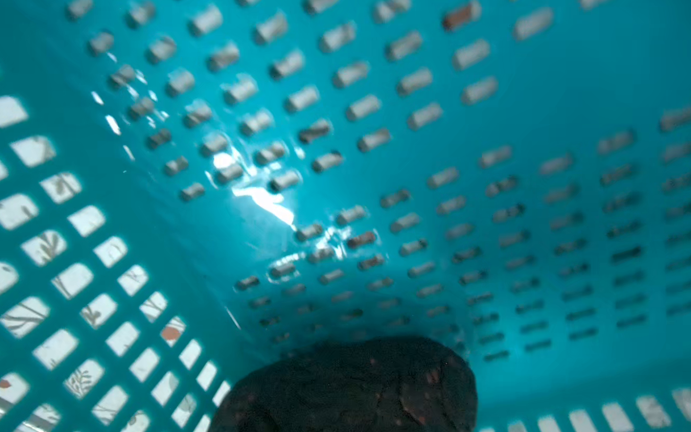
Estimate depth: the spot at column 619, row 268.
Approximately 120 millimeters
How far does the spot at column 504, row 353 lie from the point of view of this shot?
Approximately 136 millimeters
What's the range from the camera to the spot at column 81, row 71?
Approximately 102 millimeters
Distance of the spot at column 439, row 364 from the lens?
Approximately 117 millimeters
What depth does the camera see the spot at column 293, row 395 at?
Approximately 108 millimeters
